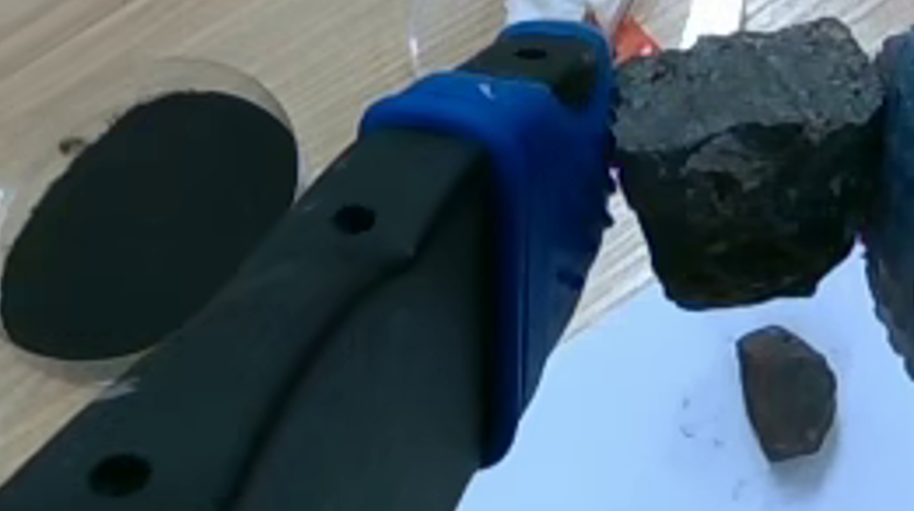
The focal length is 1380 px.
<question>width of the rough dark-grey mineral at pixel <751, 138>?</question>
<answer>1.0 inches, roughly.</answer>
